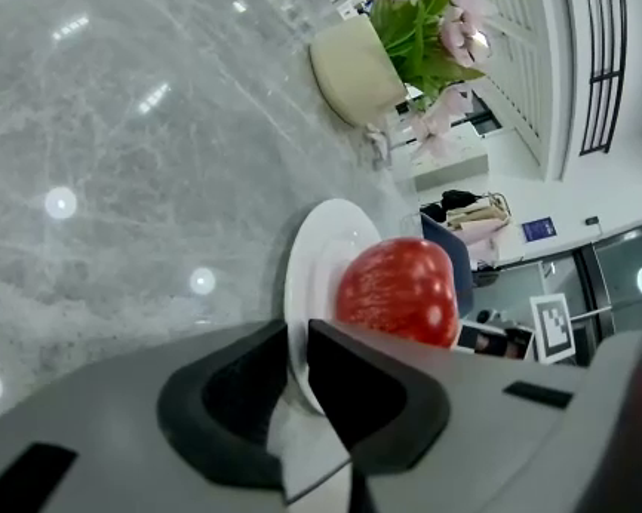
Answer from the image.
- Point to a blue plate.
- not found
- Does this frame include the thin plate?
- yes
